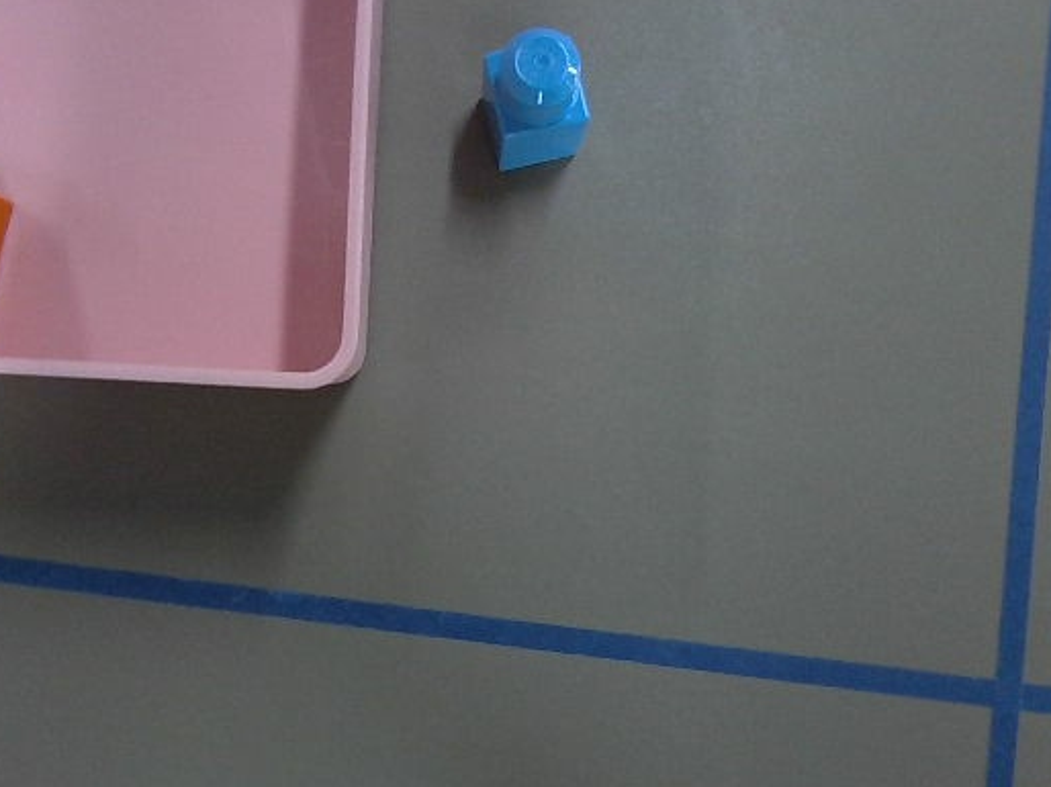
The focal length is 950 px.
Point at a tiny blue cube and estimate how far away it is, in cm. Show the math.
Location: (536, 105)
Edges: (484, 107), (582, 86)
Span in the image = √((582 − 484)² + (107 − 86)²) = 100 px
Actual span ≈ 3.5 cm
Distance from the camera = focal length × actual span ÷ span in the image = 950 × 3.5 ÷ 100 = 33.2 cm
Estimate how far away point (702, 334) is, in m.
0.36
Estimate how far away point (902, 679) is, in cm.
34.5
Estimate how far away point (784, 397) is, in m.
0.35
